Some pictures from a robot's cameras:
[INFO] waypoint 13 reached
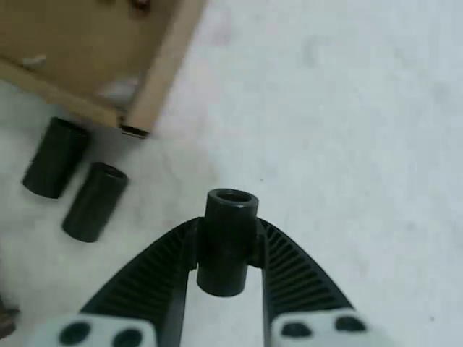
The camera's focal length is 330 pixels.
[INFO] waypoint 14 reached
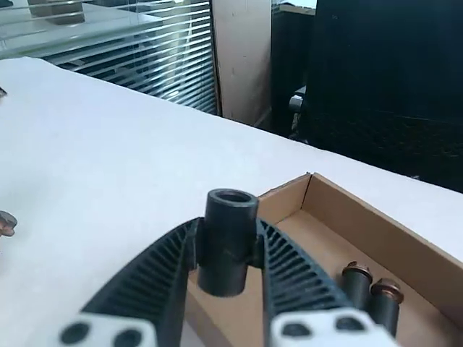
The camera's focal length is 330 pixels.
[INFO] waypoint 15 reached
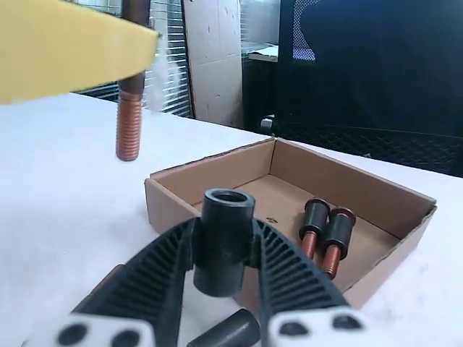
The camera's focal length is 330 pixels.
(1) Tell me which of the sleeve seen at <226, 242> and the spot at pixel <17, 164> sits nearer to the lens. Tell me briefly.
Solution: It looks like the sleeve seen at <226, 242> is nearer.
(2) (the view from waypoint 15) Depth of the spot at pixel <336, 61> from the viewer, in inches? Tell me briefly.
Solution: Close to 24.4 inches.
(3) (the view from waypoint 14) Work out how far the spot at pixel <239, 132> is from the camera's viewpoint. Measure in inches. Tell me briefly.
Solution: 16.9 inches from the camera.
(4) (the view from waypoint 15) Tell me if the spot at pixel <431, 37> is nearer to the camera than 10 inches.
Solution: No.
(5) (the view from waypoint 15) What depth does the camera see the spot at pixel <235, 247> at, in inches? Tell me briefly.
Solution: Maybe 4.6 inches.
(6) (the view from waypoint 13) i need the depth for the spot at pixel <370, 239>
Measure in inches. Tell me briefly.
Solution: The camera is 6.1 inches from the spot at pixel <370, 239>.
